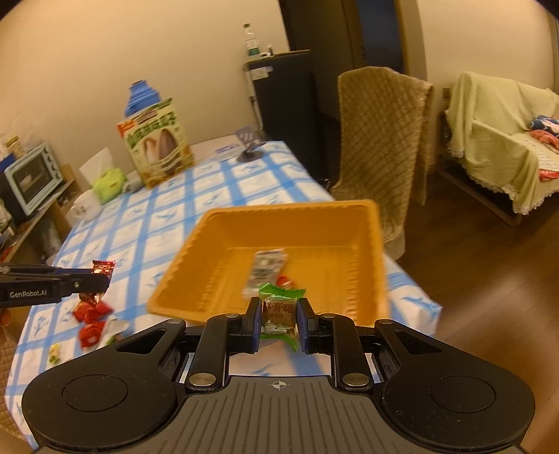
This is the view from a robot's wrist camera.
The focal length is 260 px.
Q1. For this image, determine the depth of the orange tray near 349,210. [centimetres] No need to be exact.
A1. Looks like 37 cm.

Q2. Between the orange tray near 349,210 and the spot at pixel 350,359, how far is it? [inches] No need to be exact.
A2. Straight line: 13 in.

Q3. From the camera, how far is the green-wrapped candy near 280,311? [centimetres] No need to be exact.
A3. The depth is 12 cm.

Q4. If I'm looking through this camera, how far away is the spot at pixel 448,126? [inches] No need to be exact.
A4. That's 62 in.

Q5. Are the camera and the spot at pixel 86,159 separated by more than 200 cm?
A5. No

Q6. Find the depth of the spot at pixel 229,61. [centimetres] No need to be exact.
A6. Around 116 cm.

